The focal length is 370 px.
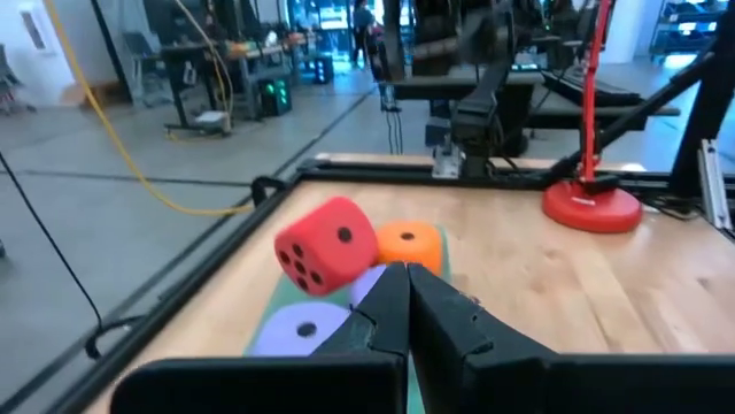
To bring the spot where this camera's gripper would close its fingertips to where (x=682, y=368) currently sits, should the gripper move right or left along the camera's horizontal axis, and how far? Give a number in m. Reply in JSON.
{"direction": "right", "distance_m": 0.020}

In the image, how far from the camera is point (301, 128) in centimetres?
421.4

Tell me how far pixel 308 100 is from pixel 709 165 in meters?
5.094

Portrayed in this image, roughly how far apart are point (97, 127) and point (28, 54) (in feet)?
4.740

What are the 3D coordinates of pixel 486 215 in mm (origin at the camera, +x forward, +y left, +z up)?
(635, -198, -8)

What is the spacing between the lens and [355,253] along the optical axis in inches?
15.32

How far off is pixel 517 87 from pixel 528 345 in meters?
1.049

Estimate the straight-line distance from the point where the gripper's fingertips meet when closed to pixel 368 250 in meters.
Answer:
0.291

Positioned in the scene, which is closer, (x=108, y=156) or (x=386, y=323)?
(x=386, y=323)

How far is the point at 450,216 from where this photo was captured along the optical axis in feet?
2.093

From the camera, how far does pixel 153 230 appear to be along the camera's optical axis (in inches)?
93.20

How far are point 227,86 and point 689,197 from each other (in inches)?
184.05

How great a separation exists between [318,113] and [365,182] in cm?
425.0

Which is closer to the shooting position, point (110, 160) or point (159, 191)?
point (159, 191)

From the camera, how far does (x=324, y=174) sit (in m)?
0.802

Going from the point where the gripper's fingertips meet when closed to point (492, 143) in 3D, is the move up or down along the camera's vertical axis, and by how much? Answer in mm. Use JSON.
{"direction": "up", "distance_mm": 149}

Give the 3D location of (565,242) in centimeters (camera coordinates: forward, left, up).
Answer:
(55.3, -29.1, -4.6)

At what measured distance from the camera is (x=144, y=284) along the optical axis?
6.142ft

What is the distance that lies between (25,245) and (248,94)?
278.2 cm

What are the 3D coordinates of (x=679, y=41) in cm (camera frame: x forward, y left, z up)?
(494.7, -414.4, 226.5)

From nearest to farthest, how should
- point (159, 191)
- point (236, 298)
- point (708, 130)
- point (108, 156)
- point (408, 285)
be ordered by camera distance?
point (408, 285), point (236, 298), point (708, 130), point (159, 191), point (108, 156)

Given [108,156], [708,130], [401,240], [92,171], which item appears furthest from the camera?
[108,156]

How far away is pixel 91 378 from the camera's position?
1.169 ft

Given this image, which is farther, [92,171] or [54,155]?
[54,155]

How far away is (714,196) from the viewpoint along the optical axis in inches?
22.97

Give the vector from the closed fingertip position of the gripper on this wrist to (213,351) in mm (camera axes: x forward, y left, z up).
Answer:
(292, 181, -133)

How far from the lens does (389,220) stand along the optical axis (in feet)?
2.101
